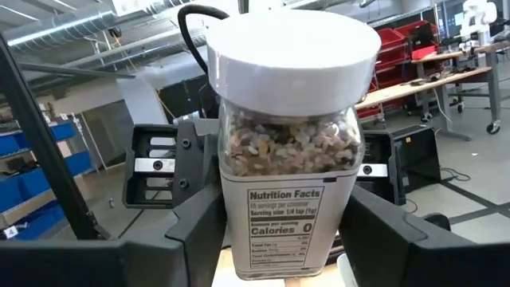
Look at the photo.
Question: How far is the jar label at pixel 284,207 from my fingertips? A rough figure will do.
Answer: Distance is 3 cm.

